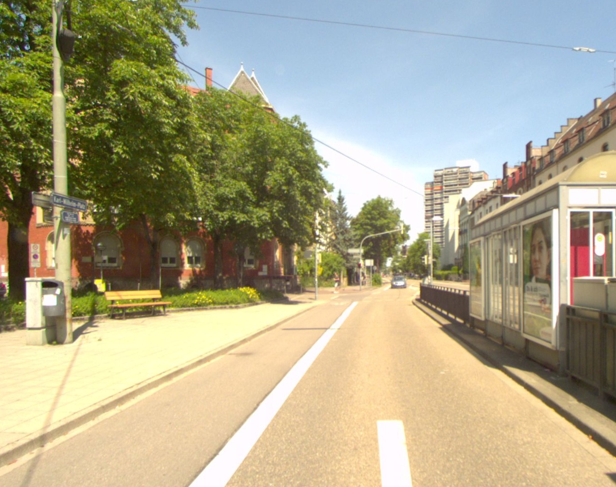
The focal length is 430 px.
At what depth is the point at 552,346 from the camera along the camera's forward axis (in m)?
5.13

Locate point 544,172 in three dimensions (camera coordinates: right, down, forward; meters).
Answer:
(31.43, -9.42, 54.02)

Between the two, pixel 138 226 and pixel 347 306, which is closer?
pixel 347 306

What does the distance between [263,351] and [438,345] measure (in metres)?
3.97

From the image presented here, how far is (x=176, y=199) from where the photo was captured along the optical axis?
16682 mm

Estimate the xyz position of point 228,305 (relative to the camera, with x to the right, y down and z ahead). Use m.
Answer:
(-3.13, 2.63, 18.40)

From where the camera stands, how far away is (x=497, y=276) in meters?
8.08

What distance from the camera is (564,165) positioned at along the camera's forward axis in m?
48.1

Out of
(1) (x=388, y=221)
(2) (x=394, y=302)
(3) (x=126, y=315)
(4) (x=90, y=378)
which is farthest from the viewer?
(1) (x=388, y=221)

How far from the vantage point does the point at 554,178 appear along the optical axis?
50602 mm

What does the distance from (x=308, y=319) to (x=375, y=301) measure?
10.8 metres

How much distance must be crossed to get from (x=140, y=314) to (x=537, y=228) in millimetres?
12898

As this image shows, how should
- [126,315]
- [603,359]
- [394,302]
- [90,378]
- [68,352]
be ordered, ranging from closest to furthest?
[603,359], [90,378], [68,352], [126,315], [394,302]

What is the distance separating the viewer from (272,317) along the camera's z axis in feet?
53.3

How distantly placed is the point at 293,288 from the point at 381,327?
1095 inches

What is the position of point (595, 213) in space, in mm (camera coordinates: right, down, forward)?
(3726, -397, 5150)

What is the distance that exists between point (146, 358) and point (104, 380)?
161cm

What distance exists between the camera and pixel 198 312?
1690cm

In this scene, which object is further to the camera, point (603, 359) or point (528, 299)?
point (528, 299)

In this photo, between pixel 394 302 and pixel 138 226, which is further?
pixel 138 226

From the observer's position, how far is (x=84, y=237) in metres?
33.4

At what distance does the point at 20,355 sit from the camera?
892 centimetres

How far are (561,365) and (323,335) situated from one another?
7.43 metres
